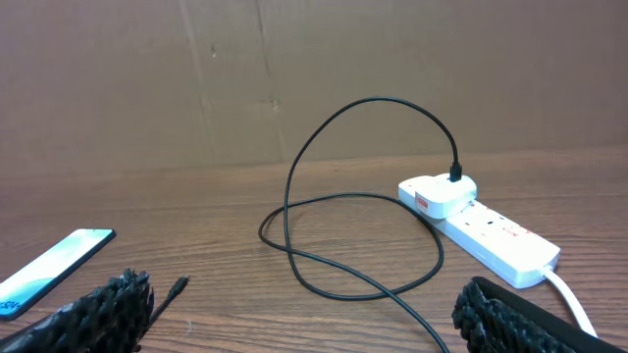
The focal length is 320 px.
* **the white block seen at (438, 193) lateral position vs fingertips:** Right: 0.15 m.
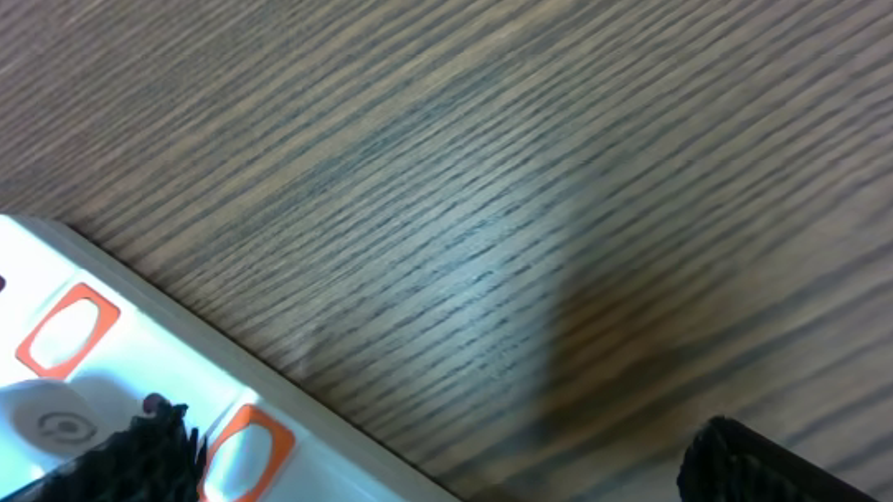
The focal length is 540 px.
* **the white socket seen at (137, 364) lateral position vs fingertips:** Left: 0.07 m.
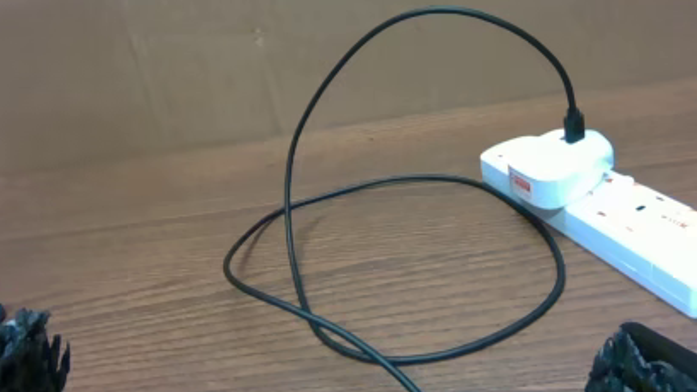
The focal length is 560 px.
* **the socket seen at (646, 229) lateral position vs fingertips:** Right: 0.19 m.
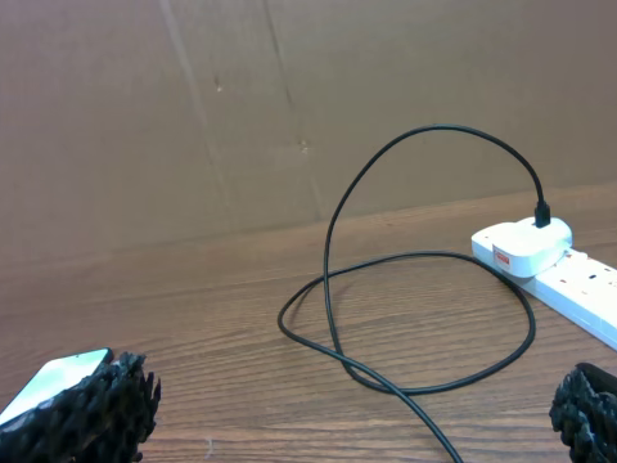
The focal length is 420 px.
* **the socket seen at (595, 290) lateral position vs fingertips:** Right: 0.19 m.
